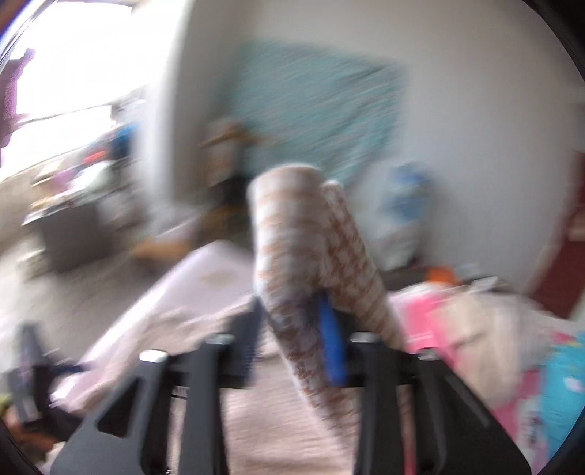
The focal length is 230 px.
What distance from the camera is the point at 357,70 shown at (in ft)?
3.840

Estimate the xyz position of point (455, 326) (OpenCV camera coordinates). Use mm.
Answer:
(400, 204, 410)

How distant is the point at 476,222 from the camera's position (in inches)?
55.61

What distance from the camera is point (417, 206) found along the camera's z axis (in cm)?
138.1

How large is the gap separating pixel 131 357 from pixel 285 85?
171.6 centimetres

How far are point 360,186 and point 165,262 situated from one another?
4.649 feet

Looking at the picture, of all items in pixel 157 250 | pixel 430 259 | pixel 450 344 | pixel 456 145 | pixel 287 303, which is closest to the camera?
pixel 287 303

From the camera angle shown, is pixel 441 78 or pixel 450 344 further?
pixel 441 78

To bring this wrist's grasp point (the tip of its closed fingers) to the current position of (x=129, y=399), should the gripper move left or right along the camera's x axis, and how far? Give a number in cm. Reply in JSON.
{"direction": "left", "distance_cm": 5.4}

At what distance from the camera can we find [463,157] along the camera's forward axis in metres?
1.244

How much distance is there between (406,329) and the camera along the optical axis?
436 millimetres

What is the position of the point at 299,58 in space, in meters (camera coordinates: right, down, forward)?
(0.064, -1.311, 1.204)

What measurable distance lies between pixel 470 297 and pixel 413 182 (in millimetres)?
1081

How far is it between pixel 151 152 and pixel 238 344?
160.0 centimetres

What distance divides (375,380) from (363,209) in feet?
5.695

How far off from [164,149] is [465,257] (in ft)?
8.228

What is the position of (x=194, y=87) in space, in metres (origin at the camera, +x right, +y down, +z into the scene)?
(-0.625, -1.015, 1.118)

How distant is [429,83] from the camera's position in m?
1.058

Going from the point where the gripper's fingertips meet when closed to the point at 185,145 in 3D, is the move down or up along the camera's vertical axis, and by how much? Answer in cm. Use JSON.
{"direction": "up", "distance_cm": 68.3}

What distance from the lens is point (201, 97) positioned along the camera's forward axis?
4.000ft

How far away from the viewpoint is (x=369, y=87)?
1.219 m

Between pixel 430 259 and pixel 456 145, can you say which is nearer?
pixel 456 145

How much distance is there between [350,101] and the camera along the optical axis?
1311mm

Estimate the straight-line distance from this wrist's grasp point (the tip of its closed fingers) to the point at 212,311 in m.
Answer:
0.359

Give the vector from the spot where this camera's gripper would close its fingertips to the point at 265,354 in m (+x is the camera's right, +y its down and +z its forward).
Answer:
(-0.042, 0.153, 0.219)

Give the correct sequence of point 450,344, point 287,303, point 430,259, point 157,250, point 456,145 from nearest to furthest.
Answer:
point 287,303, point 450,344, point 157,250, point 456,145, point 430,259

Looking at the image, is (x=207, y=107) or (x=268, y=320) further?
(x=207, y=107)
